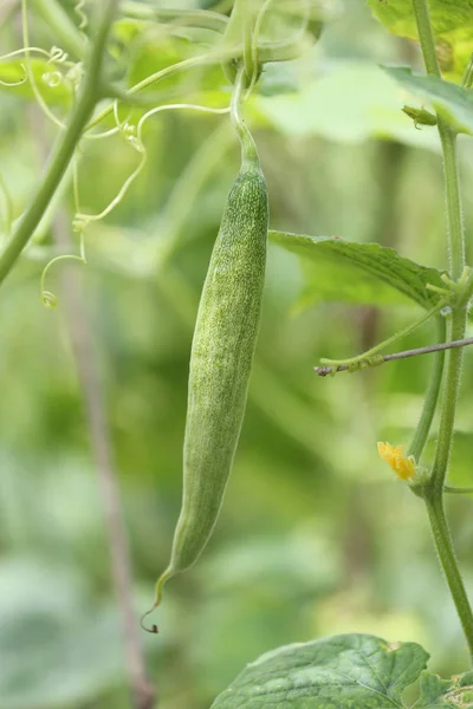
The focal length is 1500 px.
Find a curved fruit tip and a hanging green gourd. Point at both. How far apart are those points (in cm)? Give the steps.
Curved fruit tip: pixel (156, 602), depth: about 63.2 cm
Hanging green gourd: pixel (222, 355), depth: about 59.4 cm
Difference in the image plane: about 10.8 cm
Depth difference = 63.2 - 59.4 = 3.8 cm
Distance = sqrt(difference in the image plane^2 + depth difference^2) = sqrt(10.8^2 + 3.8^2) = 11.4 cm
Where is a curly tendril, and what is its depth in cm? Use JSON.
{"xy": [141, 149], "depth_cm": 67.0}
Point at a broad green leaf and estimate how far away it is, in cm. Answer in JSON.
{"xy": [328, 675], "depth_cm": 63.2}
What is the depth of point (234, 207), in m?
0.59
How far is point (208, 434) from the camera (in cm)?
59.8
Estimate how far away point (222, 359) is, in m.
0.59
